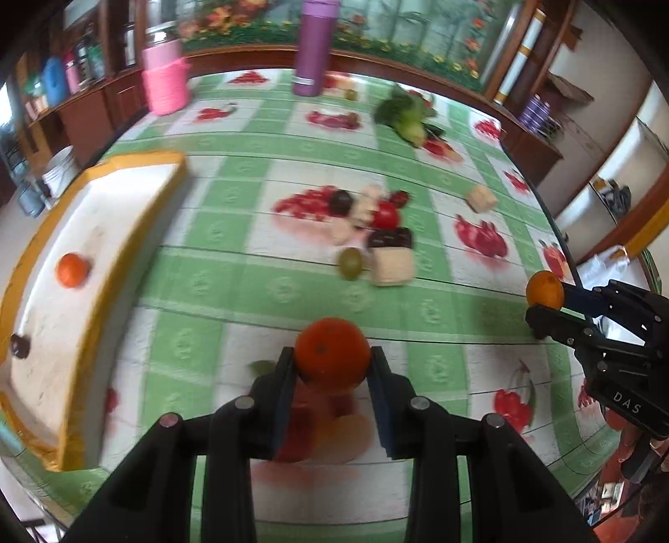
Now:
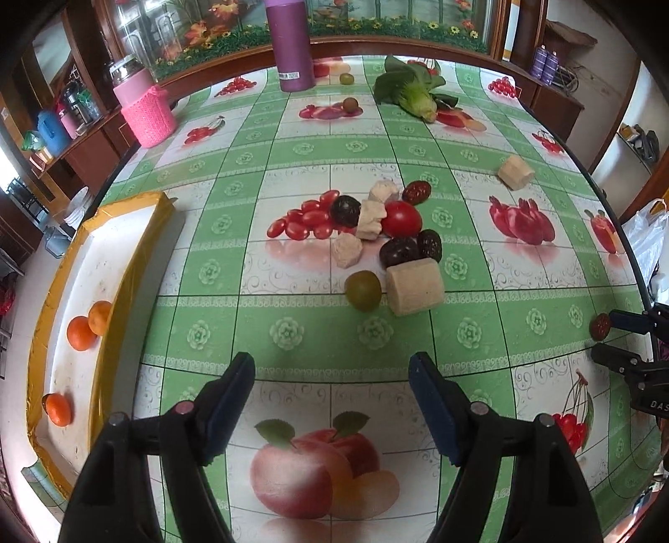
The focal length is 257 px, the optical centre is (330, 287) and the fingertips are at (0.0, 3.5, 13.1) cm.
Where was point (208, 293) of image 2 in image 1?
[213, 248]
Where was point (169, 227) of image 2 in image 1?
[181, 187]
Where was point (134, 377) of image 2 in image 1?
[124, 317]
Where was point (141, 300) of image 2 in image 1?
[146, 247]
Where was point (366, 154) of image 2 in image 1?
[359, 163]
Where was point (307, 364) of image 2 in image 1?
[298, 315]
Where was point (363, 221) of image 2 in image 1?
[355, 211]
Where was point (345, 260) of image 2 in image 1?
[338, 239]
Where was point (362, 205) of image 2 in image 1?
[355, 200]
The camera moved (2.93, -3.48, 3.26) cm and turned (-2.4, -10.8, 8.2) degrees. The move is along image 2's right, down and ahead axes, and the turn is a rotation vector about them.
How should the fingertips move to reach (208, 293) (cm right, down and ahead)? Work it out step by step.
Match in image 1: (213, 248)
Lens distortion: small
Without the rotation = (213, 248) rotated by (2.4, 10.8, -8.2) degrees = (262, 253)
Disparity in x = 262 - 208 = 54 px
Pixels from centre = 262 - 330 = -68 px
Depth = (focal length * move right - pixels from centre * move ahead) / disparity = (257 * 2.93 - (-68) * 3.26) / 54 = (753.01 - (-221.68)) / 54 = 974.69 / 54 = 18.0 cm
Right of the camera ≈ -9.3 cm
Down from the camera ≈ 0.4 cm
Offset = (right, down, depth) - fingertips = (-9.3, 0.4, 18.0) - (0.0, 3.5, 13.1) = (-9.3, -3.1, 4.9) cm
Between the fingers? no
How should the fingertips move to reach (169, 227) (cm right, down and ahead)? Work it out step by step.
Match in image 1: (181, 187)
Lens distortion: noticeable, but triangulation still works here
Without the rotation = (181, 187) rotated by (2.4, 10.8, -8.2) degrees = (226, 201)
Disparity in x = 226 - 169 = 57 px
Pixels from centre = 226 - 330 = -104 px
Depth = (focal length * move right - pixels from centre * move ahead) / disparity = (257 * 2.93 - (-104) * 3.26) / 57 = (753.01 - (-339.04)) / 57 = 1092.05 / 57 = 19.2 cm
Right of the camera ≈ -14.4 cm
Down from the camera ≈ -5.3 cm
Offset = (right, down, depth) - fingertips = (-14.4, -5.3, 19.2) - (0.0, 3.5, 13.1) = (-14.4, -8.8, 6.1) cm
Between the fingers? no
